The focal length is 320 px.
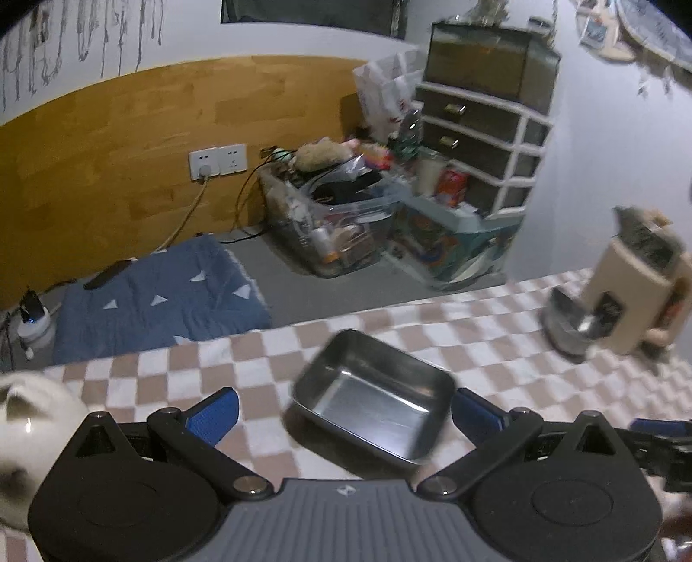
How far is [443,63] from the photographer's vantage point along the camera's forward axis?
0.60 meters

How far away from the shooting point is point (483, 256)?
0.79 metres

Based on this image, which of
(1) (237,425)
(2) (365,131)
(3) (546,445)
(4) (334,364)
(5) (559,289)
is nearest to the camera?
(3) (546,445)

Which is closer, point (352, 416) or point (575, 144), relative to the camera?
point (352, 416)

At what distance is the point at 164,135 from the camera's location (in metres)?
0.65

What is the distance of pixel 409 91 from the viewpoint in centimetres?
69.3

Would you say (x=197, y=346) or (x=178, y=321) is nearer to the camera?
(x=197, y=346)

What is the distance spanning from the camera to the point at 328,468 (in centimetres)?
25.0

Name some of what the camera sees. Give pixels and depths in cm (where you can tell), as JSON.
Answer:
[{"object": "clear bin", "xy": [333, 225]}, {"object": "rectangular steel tray", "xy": [373, 399], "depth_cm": 30.5}, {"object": "white cat-shaped teapot", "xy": [29, 424]}, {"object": "checkered tablecloth", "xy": [496, 346], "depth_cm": 37.3}, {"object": "blue mat", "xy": [160, 303], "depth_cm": 60.8}]

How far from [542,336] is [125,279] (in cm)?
88.0

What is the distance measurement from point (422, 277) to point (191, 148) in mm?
713

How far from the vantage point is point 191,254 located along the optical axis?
74.9cm

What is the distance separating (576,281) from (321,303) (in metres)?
0.55

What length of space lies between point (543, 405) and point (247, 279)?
584 mm

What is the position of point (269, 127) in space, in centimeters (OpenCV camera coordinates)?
(-21.7, -54.0, 79.7)

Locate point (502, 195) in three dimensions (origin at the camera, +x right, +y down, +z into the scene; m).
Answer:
(0.366, -0.279, 0.649)

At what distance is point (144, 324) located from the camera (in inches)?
21.94

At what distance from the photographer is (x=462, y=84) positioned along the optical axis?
23.19 inches
